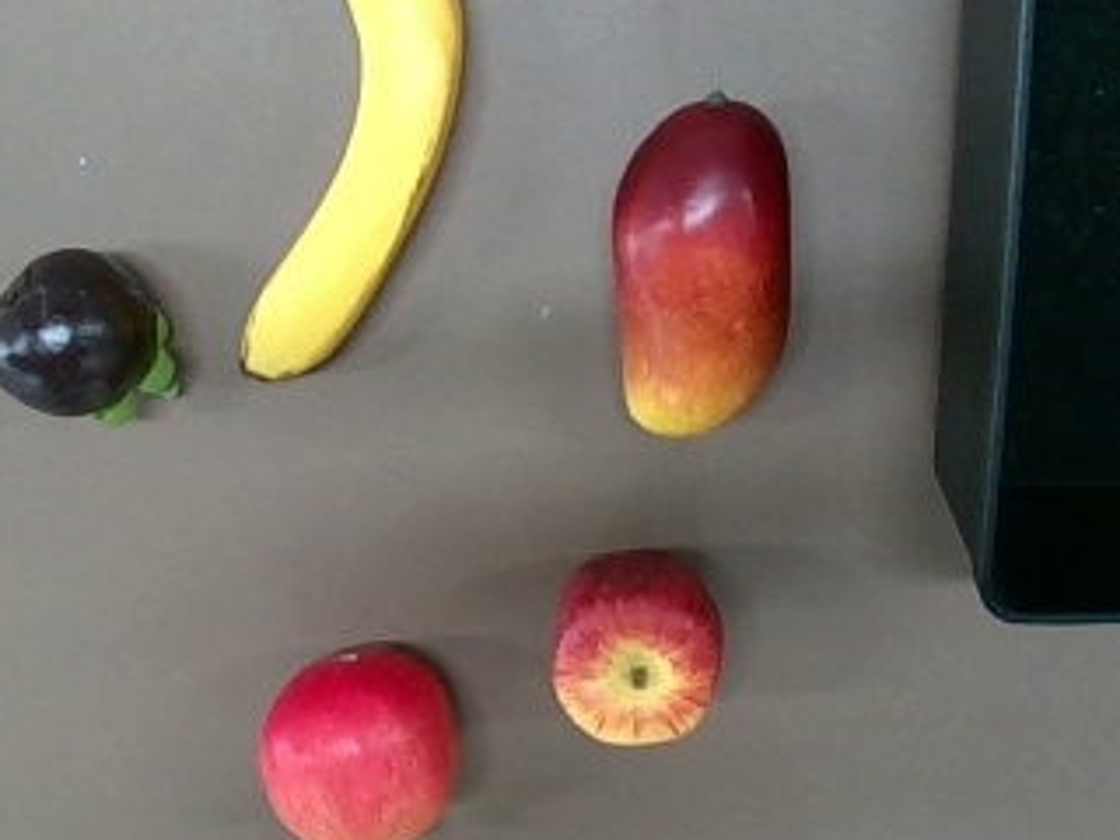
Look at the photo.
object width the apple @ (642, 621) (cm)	6.0
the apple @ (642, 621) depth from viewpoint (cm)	49.2
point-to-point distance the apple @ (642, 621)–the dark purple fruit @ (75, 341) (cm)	22.8
